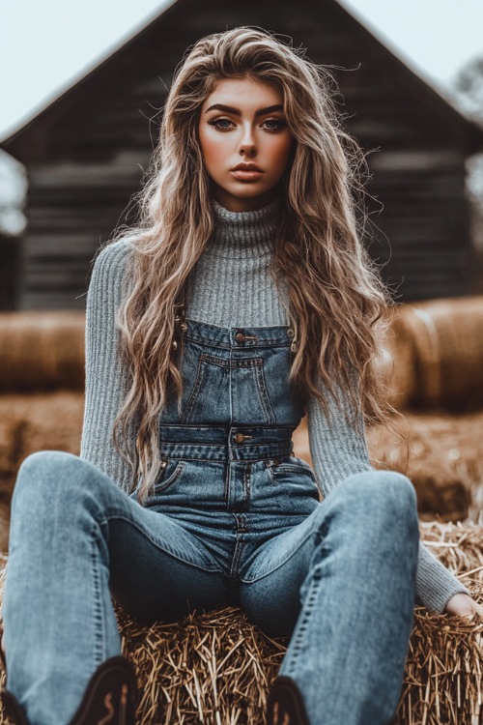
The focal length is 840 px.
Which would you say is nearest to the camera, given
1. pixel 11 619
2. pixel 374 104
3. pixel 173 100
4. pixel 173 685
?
pixel 11 619

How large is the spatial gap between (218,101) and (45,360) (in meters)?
5.09

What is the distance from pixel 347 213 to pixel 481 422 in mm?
2907

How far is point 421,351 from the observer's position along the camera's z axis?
5.30 m

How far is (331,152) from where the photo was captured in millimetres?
2137

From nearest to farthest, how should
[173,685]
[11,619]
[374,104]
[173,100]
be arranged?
[11,619] < [173,685] < [173,100] < [374,104]

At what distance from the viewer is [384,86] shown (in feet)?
24.0

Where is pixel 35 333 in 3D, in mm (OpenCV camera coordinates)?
(-1697, -234, 6918)

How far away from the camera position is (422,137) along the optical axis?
24.2 feet

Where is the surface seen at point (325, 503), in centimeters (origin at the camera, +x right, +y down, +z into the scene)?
(15, 26, 154)

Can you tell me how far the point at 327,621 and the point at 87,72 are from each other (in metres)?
6.83

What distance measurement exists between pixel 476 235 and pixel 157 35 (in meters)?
13.3

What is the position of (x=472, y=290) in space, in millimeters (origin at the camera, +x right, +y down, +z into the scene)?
(2204, -685, 8008)

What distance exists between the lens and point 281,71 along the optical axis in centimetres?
198

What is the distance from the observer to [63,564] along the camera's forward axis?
1.41 metres

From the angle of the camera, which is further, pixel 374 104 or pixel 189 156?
pixel 374 104

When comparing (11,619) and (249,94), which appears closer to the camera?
(11,619)

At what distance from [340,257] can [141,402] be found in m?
0.63

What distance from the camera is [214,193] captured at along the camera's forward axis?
2.11m

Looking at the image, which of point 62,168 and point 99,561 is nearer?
point 99,561

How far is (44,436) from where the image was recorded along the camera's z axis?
4.70 metres

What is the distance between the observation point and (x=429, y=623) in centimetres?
180

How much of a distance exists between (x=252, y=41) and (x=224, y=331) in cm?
70
